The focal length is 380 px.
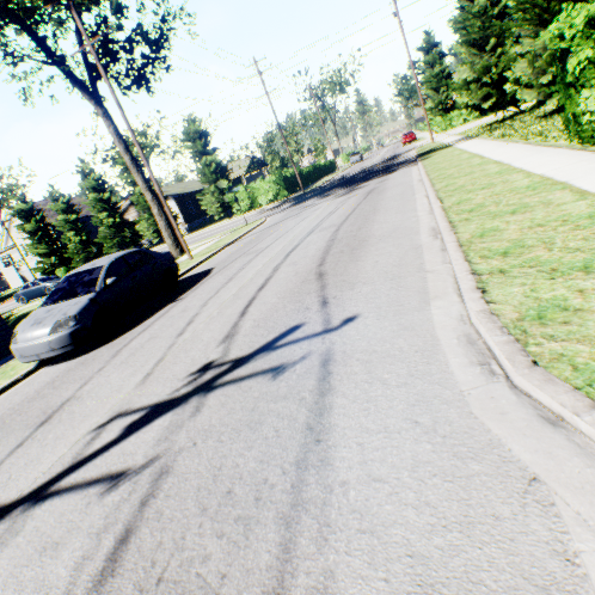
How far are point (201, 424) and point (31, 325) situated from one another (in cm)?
656

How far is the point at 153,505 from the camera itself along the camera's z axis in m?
2.94

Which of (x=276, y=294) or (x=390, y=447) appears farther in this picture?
(x=276, y=294)

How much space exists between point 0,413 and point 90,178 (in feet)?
140

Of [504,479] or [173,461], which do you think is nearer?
[504,479]

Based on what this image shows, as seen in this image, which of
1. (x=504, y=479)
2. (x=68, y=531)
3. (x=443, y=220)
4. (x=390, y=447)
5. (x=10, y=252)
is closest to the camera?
(x=504, y=479)

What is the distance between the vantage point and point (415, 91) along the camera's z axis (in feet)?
231

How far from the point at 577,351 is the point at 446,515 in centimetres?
146

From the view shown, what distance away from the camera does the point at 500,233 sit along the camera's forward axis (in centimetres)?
519

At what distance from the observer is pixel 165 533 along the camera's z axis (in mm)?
2638

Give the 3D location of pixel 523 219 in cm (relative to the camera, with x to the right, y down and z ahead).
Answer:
(325, -113, 535)

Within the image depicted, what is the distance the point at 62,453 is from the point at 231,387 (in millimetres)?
1977

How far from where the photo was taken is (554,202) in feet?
18.1

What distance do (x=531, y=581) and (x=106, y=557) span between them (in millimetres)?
2499

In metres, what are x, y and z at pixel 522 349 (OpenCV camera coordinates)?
(1.65, 0.37, 2.79)

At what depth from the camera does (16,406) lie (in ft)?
22.0

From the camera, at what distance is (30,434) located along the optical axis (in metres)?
5.25

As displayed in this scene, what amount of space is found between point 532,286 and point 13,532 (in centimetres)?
499

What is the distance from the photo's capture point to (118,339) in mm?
8375

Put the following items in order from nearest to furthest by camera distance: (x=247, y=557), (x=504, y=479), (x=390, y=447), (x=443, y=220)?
(x=504, y=479) → (x=247, y=557) → (x=390, y=447) → (x=443, y=220)

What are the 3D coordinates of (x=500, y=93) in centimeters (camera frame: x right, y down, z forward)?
(1298, -1308, 2345)

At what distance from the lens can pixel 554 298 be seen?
3.23m

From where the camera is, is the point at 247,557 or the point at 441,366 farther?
the point at 441,366
